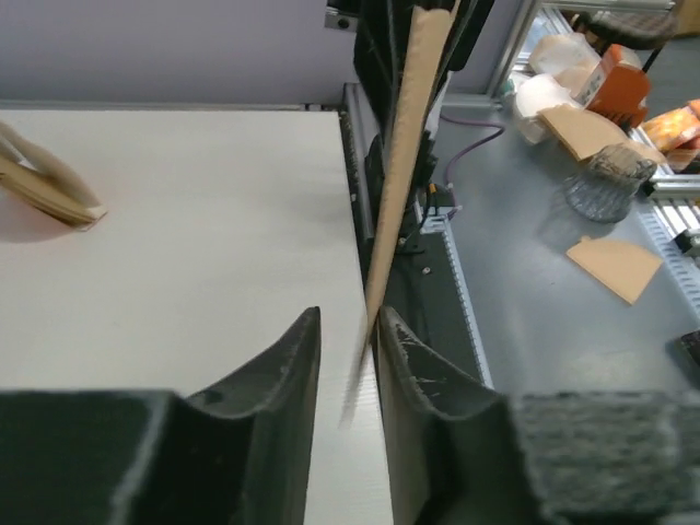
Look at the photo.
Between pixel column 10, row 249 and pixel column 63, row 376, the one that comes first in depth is pixel column 63, row 376.
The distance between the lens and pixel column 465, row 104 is 83.4 centimeters.
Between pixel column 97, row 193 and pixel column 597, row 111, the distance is 88.0 centimeters.
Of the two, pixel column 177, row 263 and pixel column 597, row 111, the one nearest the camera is pixel column 177, row 263.
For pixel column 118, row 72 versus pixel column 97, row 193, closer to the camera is pixel column 97, row 193.
